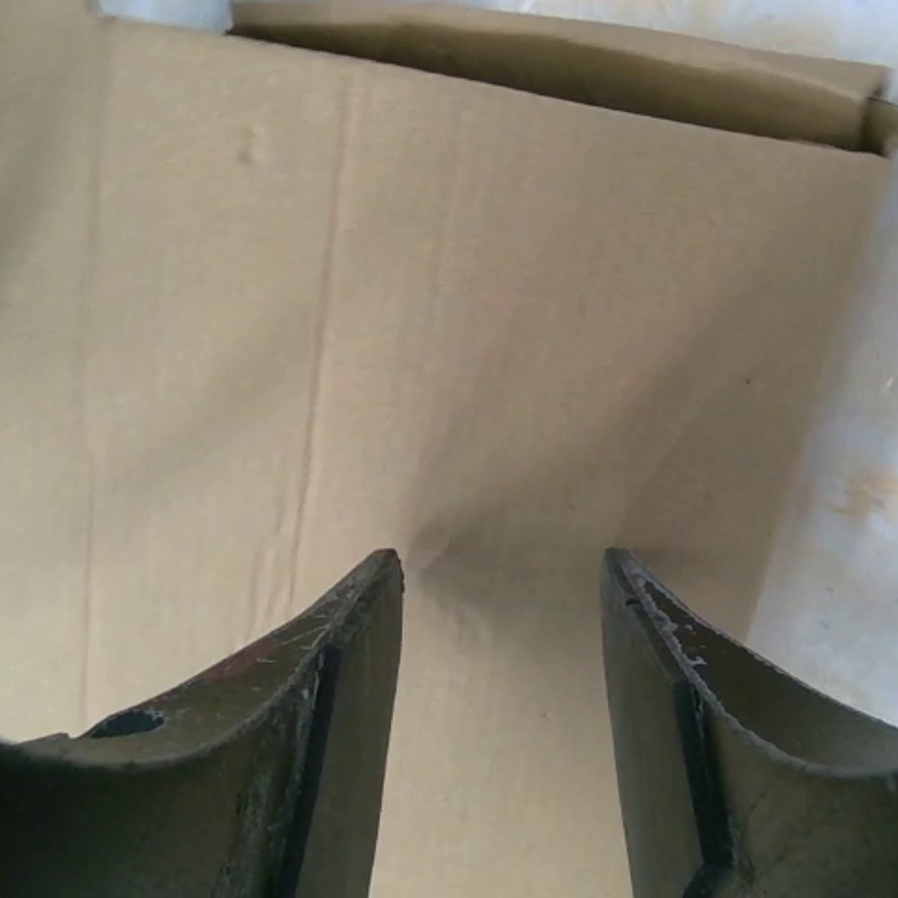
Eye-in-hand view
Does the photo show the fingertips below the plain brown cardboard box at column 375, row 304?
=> Yes.
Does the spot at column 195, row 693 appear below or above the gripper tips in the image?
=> Below.
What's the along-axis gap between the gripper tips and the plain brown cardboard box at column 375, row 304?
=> 3.6cm.
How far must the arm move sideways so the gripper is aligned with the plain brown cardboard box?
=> Left: 2.3cm.
